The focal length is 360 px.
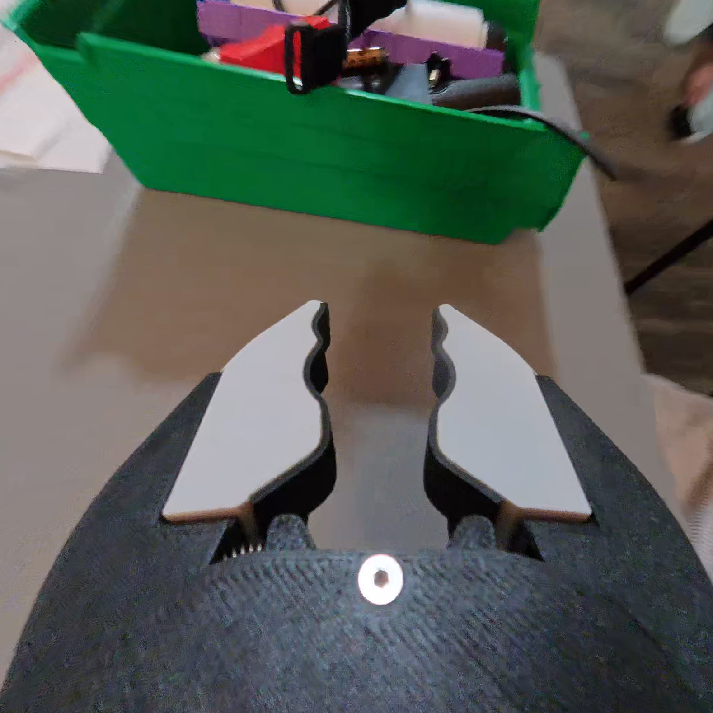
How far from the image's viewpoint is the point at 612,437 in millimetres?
220

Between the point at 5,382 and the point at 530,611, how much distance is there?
0.860 ft

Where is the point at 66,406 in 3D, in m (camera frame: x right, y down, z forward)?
(-0.150, 0.025, 0.207)

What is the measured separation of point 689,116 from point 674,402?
0.243 meters

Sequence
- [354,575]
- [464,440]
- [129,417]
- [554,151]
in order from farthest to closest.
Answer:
1. [129,417]
2. [554,151]
3. [464,440]
4. [354,575]

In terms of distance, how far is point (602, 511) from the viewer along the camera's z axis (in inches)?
2.39

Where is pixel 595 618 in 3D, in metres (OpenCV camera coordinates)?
(0.031, 0.033, 0.046)

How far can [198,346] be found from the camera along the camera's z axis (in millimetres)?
224

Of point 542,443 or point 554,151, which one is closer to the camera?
point 542,443

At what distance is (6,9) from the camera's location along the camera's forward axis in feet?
1.062

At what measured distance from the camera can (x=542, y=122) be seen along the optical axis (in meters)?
0.166

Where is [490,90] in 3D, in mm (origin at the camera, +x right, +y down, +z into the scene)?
(87, -172, 215)

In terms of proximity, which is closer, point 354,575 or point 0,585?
point 354,575

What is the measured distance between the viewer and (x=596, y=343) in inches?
9.55

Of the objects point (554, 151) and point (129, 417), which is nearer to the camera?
point (554, 151)

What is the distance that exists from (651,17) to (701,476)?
3009 mm

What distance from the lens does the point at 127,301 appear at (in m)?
0.231

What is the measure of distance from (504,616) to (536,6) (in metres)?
0.409

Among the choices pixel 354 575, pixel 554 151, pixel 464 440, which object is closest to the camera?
pixel 354 575

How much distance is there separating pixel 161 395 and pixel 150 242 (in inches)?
4.19

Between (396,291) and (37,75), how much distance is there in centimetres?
33.5

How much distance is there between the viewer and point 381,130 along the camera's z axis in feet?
0.599

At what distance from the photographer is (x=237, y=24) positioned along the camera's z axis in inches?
8.65
